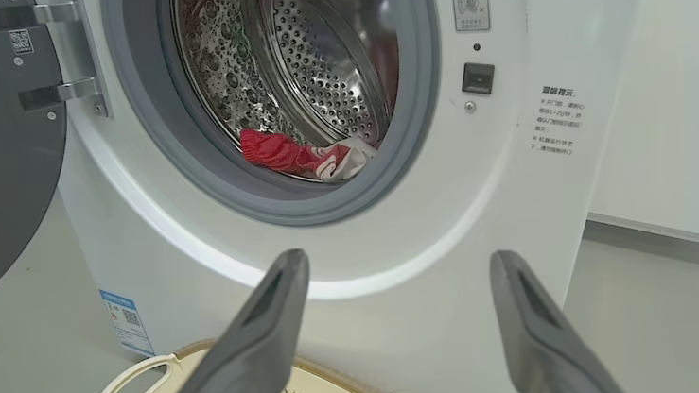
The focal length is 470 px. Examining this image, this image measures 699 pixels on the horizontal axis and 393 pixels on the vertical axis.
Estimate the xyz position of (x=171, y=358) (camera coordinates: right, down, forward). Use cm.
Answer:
(-19.7, 17.9, 50.3)

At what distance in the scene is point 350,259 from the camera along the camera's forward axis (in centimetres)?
44.5

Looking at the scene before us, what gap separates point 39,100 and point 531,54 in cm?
42.9

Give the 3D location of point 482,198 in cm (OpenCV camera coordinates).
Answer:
(10.2, 0.2, 35.5)

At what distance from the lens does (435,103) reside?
358 mm

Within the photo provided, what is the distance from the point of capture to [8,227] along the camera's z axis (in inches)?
17.52

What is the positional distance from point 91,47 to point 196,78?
0.11 metres

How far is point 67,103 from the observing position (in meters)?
0.50

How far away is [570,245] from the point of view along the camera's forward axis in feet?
1.10

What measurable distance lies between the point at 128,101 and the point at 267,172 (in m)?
0.15

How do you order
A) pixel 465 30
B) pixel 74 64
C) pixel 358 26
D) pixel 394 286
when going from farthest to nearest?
pixel 358 26
pixel 74 64
pixel 394 286
pixel 465 30

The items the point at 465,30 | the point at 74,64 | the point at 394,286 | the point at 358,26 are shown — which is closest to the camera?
the point at 465,30

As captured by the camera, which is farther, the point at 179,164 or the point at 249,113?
the point at 249,113

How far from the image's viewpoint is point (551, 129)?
0.31 metres

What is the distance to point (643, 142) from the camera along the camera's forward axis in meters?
0.84

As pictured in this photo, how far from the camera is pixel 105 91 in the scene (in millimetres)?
497

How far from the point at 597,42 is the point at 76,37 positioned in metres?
0.46

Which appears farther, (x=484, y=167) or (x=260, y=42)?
(x=260, y=42)

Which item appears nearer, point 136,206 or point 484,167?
point 484,167

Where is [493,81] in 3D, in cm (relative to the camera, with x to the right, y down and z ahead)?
(10.1, -8.0, 33.2)

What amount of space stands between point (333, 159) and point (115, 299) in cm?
36.4

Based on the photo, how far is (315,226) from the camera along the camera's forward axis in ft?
1.48

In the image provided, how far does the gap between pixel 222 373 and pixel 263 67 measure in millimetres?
763
